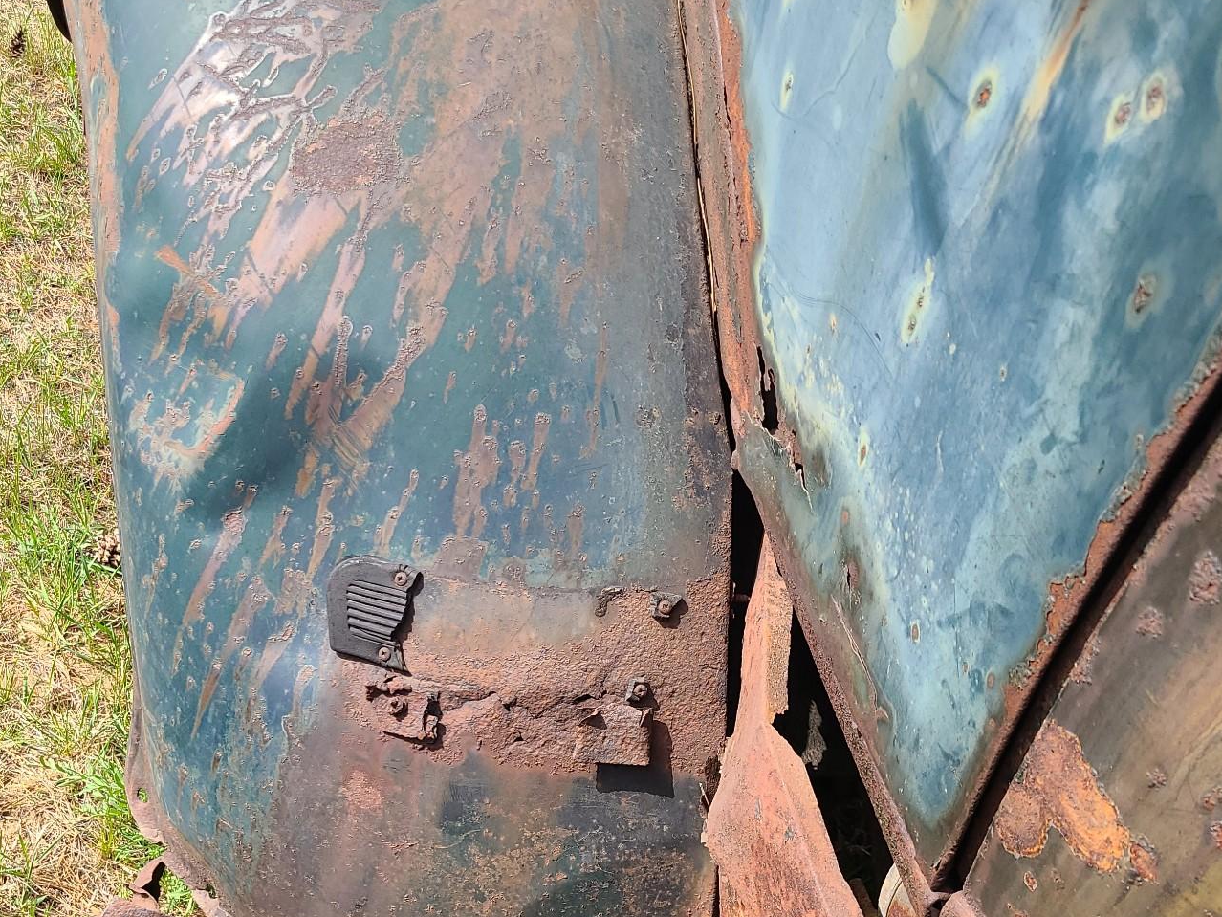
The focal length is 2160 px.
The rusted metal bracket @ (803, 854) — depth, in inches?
46.9 inches or so.
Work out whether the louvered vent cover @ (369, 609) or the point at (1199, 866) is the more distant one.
The louvered vent cover @ (369, 609) sits farther back.
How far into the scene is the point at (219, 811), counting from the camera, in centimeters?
I'd say 138.8 centimeters.
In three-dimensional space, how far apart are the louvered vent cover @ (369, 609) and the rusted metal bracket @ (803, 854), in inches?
Best guess: 11.8 inches.
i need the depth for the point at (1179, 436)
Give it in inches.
Somewhere near 35.7 inches.
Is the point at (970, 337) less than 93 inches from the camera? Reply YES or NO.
YES
